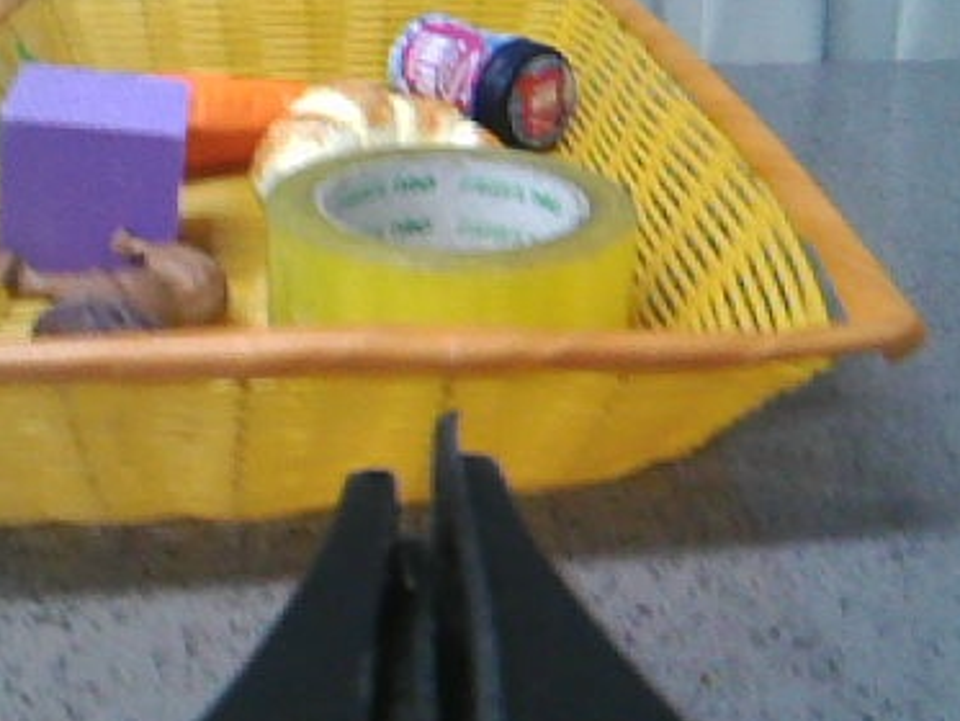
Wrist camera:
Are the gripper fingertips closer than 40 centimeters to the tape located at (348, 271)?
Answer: yes
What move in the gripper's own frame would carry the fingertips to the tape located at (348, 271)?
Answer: left by 1.9 centimeters, down by 6.1 centimeters, forward by 21.1 centimeters
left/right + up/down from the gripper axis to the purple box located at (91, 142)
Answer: left by 10.8 centimeters, down by 5.4 centimeters
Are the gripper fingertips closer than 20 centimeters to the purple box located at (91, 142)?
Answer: no
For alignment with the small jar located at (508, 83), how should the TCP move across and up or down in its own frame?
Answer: right by 3.9 centimeters, down by 6.5 centimeters
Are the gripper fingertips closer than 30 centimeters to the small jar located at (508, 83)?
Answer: no
